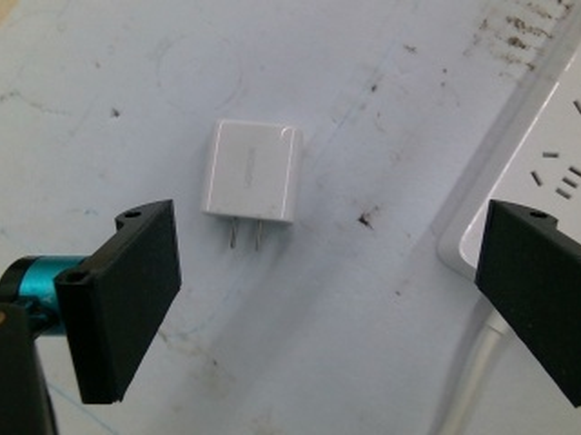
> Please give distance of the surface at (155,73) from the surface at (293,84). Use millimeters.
81 millimeters
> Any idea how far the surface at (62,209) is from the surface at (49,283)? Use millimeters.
171 millimeters
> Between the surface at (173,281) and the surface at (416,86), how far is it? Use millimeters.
179 millimeters
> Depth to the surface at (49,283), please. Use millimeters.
76 millimeters
